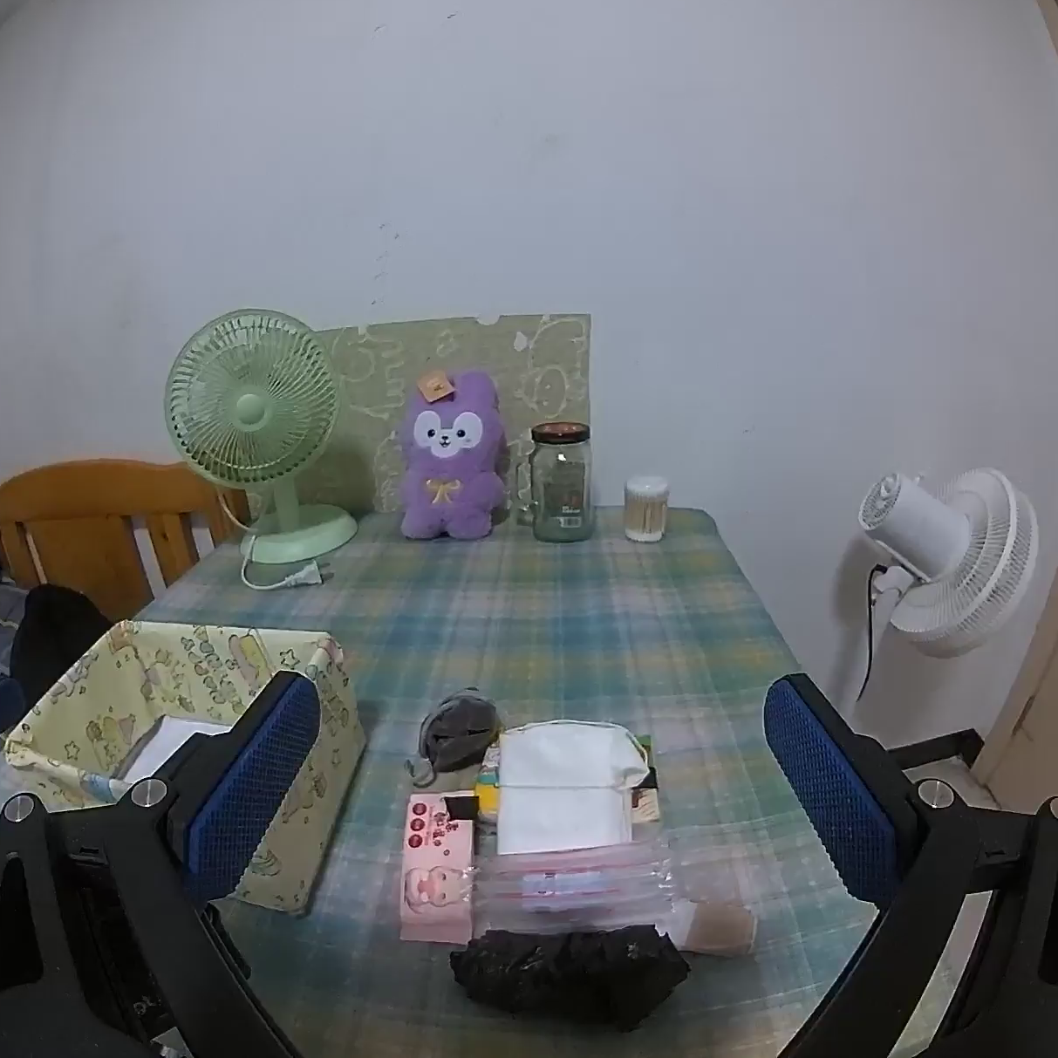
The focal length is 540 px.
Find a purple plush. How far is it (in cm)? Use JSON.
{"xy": [455, 438], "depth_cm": 67.7}
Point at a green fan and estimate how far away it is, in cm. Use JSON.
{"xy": [251, 386], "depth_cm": 53.1}
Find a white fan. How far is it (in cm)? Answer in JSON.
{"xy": [964, 543], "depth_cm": 57.3}
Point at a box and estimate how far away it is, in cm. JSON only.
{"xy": [150, 670], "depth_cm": 32.7}
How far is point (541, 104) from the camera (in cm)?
57.8
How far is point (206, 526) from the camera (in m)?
0.812
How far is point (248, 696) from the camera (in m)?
0.329
